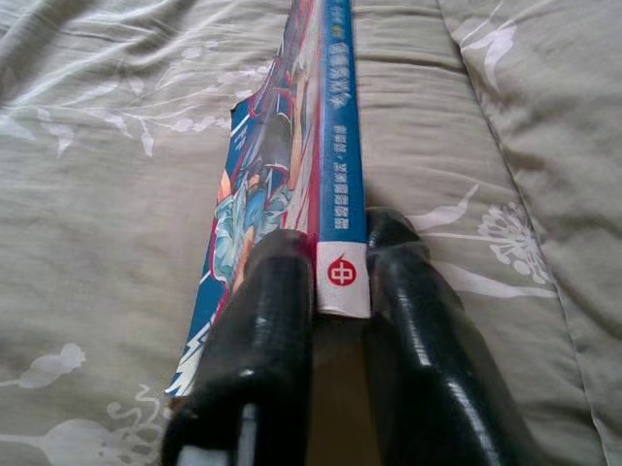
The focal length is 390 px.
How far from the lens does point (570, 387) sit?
187mm

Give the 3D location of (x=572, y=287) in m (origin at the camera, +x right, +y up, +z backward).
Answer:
(0.133, -0.028, -0.195)

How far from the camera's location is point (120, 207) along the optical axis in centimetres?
24.9

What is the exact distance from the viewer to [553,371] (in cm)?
19.3

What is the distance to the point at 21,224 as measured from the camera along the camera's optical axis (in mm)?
238

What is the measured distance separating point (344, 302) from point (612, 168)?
0.187 metres

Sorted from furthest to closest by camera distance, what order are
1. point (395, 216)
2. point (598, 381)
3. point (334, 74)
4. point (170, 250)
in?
point (170, 250) → point (598, 381) → point (334, 74) → point (395, 216)

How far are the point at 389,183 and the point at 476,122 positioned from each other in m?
0.096

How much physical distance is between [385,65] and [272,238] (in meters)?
0.305

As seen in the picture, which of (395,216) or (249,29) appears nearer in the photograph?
(395,216)

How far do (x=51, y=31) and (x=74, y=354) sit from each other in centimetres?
29.0

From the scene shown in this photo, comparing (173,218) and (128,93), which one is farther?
(128,93)

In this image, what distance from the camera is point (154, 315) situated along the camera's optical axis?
0.212 m

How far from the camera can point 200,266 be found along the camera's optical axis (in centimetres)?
22.9

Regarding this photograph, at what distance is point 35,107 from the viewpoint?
292 millimetres

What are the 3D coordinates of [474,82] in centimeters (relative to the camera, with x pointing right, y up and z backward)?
(13.2, 11.9, -30.8)

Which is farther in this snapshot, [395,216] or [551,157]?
[551,157]

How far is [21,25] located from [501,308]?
0.433 metres

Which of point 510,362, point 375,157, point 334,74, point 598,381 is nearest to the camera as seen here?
point 334,74

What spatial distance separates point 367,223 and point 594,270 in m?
0.158

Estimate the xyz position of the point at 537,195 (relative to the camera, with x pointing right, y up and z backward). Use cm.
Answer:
(13.4, 2.1, -22.6)

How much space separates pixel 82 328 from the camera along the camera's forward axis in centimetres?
20.7

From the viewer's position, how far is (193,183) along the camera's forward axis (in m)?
0.262
